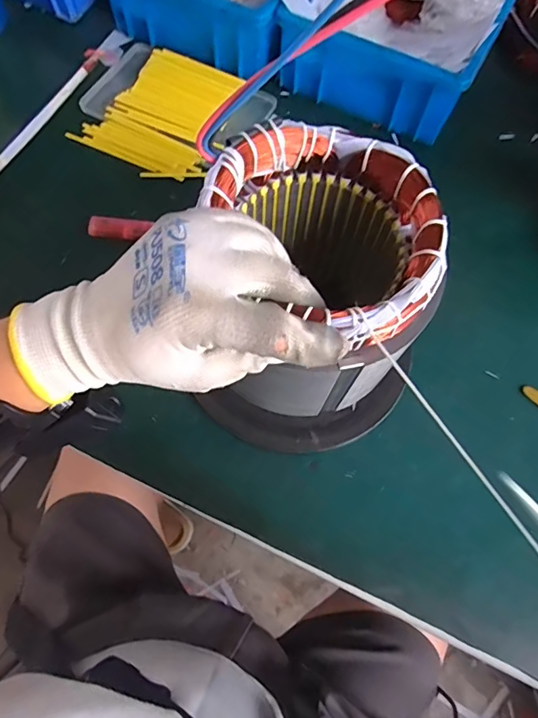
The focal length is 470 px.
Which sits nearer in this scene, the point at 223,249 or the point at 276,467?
the point at 223,249

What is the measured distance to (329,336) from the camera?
220mm

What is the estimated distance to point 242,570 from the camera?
1.05 meters

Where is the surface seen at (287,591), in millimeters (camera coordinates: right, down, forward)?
(41, 506, 1027)

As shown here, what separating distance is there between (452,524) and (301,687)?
0.22 m

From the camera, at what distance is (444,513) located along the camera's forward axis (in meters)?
0.36

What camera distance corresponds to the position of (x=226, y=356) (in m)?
0.23

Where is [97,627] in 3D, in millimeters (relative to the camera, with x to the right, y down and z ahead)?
(-168, 264, 463)

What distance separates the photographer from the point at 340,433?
15.06 inches

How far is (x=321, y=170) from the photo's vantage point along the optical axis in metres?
0.30

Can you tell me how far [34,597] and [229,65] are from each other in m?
0.63

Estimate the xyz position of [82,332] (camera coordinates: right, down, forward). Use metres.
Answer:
(-0.091, -0.013, 0.229)

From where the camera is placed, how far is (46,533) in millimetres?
568

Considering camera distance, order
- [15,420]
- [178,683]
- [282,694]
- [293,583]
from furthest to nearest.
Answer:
[293,583] > [282,694] > [178,683] > [15,420]

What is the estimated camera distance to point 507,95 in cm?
54.1

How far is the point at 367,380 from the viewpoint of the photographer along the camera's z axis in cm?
35.9

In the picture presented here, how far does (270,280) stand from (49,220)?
0.39 metres

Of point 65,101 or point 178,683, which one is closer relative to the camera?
point 178,683

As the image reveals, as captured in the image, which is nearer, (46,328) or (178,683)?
(46,328)

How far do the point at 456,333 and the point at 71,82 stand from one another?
0.49m

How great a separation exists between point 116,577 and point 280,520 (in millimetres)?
259

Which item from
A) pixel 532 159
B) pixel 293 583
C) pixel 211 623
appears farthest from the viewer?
pixel 293 583

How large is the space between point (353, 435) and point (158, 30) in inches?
19.72
